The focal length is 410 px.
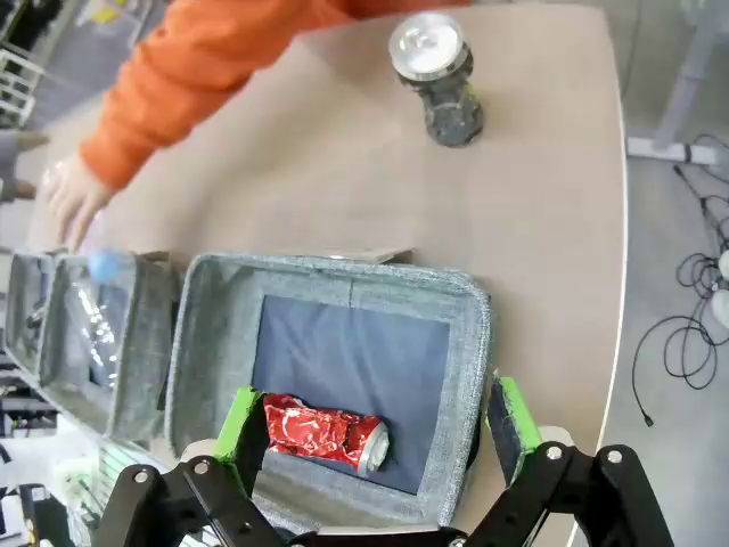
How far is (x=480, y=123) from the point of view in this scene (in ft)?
1.172

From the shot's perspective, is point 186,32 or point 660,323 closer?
point 186,32

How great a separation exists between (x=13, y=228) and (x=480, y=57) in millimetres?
3372

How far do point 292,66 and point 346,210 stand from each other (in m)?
0.228

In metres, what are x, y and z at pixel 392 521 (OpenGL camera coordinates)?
(0.024, -0.216, -0.329)

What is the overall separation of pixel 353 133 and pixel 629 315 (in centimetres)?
100.3

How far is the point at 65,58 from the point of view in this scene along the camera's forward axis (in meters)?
3.168

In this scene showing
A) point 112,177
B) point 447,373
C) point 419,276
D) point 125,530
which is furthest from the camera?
point 112,177

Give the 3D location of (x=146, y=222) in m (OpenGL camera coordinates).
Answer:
(-0.329, 0.088, -0.556)

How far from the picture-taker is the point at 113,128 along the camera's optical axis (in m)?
0.347

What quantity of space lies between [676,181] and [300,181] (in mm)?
1179

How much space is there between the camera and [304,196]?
43.9cm

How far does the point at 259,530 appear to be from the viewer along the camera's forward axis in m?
0.074

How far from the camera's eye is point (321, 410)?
0.360 meters

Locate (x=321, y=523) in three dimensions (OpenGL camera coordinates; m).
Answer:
(-0.037, -0.204, -0.306)

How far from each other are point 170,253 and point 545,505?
54.7 cm

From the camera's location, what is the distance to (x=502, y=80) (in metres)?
0.363

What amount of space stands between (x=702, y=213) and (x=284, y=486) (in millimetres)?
1308

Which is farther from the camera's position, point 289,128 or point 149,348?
point 289,128

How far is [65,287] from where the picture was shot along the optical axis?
0.545 metres

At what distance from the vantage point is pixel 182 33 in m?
0.291

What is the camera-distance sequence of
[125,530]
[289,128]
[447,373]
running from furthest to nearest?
[289,128], [447,373], [125,530]

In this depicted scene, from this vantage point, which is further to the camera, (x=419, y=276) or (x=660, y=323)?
(x=660, y=323)
